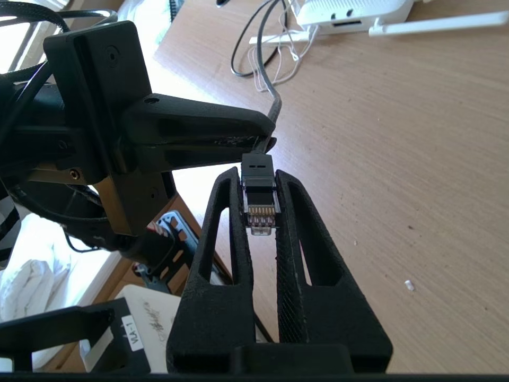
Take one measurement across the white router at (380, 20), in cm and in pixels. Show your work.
True size: about 31.1 cm
Endpoints: (296, 20), (507, 20)
Apparent size = 507 - 296 = 211 px
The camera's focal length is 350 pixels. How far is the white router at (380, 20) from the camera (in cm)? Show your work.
Depth = focal length * true size / apparent size = 350 * 31.1 / 211 = 51.6 cm
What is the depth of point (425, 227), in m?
0.38
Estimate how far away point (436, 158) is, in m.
0.39
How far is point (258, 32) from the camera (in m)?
0.74
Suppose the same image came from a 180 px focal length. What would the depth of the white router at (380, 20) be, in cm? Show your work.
Depth = focal length * true size / apparent size = 180 * 31.1 / 211 = 26.5 cm
